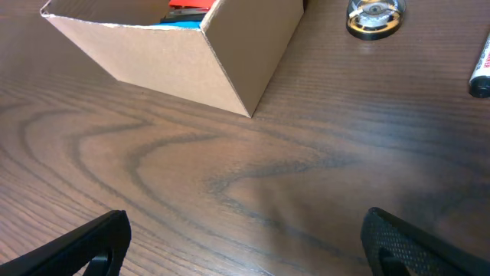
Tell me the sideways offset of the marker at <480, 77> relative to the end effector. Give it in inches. 6.2 inches to the right.
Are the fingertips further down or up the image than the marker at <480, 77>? Down.
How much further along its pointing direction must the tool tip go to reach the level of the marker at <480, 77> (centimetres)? 9.6 centimetres.
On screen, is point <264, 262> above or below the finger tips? Below.
